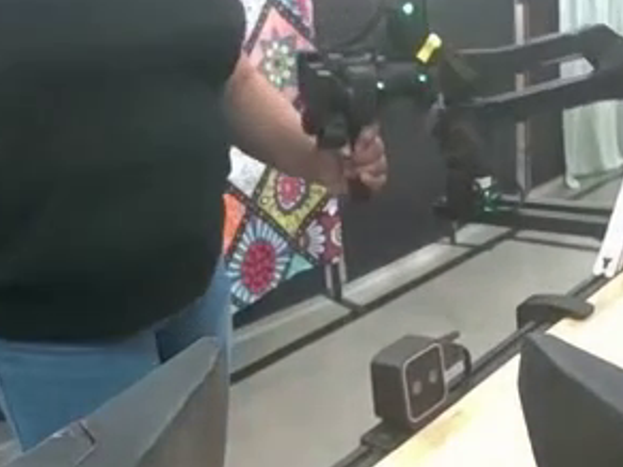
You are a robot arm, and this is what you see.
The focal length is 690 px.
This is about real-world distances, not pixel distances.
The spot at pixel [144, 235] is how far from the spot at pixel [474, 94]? 0.417 m
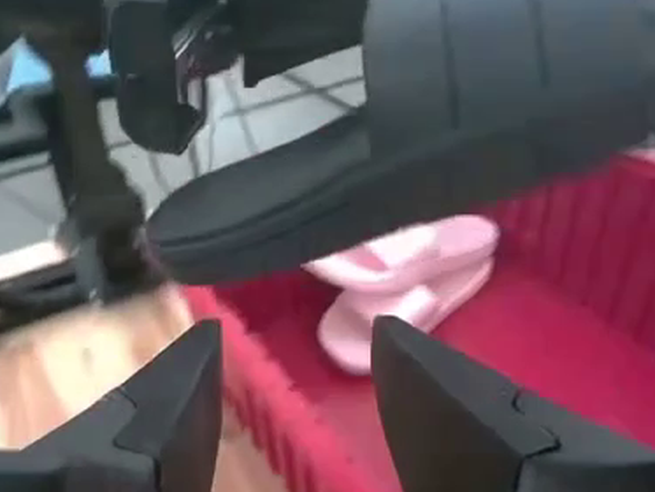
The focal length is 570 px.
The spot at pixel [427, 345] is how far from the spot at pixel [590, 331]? 0.635 m
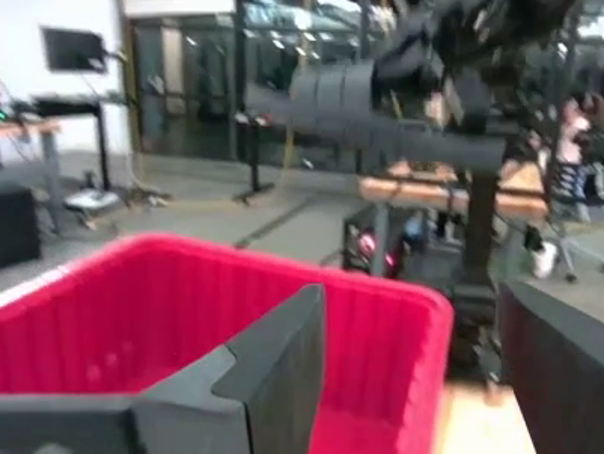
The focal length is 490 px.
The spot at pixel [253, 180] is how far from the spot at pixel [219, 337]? 4.350 m
